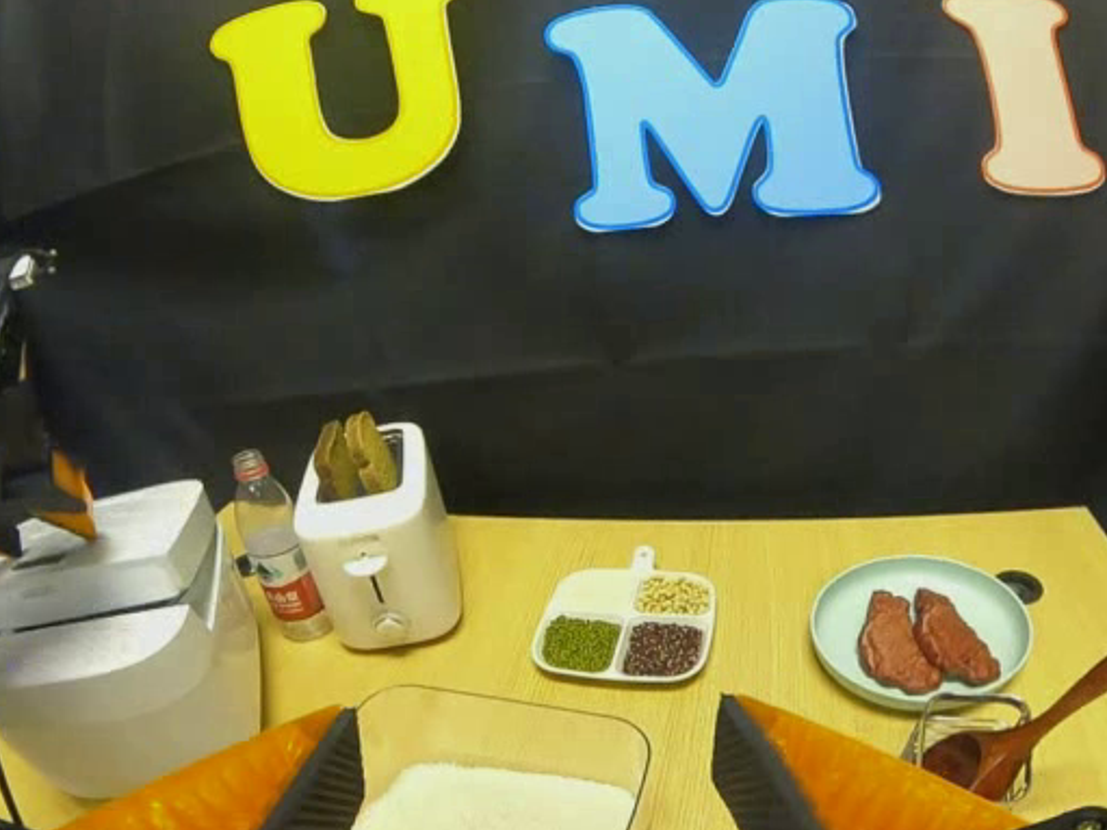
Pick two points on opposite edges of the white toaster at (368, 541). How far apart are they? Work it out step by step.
Actual size ~ 12.1 cm
Opposite edges: (309, 558), (447, 520)
Apparent size = sqrt((447 - 309)**2 + (558 - 520)**2) = 143 px
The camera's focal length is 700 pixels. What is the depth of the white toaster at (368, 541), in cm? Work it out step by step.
Distance = focal length * actual size / apparent size = 700 * 12.1 / 143 = 59.2 cm
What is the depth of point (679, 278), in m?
0.758
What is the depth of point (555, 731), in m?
0.448
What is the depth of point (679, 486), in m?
0.851
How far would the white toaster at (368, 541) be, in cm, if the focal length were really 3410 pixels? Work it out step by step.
Distance = focal length * actual size / apparent size = 3410 * 12.1 / 143 = 288.5 cm
